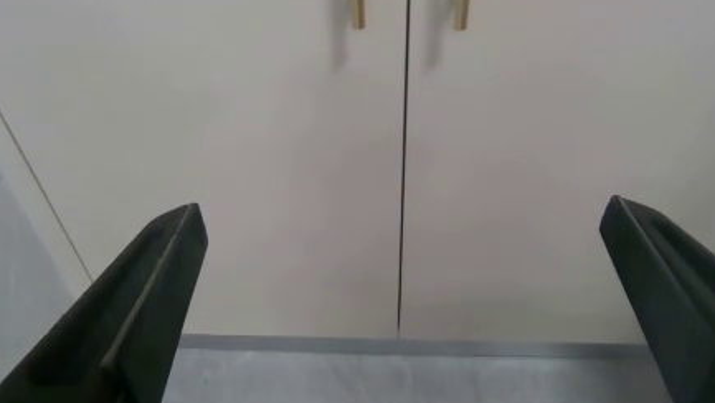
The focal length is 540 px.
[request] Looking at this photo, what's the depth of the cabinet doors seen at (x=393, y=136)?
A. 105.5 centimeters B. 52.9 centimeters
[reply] B.
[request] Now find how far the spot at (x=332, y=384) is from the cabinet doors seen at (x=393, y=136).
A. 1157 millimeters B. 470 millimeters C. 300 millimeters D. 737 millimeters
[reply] B.
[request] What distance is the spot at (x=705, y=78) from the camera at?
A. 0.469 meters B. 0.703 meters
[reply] A.
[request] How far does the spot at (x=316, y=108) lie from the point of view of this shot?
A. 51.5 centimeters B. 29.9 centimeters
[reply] A.
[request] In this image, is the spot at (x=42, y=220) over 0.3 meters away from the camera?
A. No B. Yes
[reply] B.
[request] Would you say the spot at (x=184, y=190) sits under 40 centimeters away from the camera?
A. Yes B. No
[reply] B.
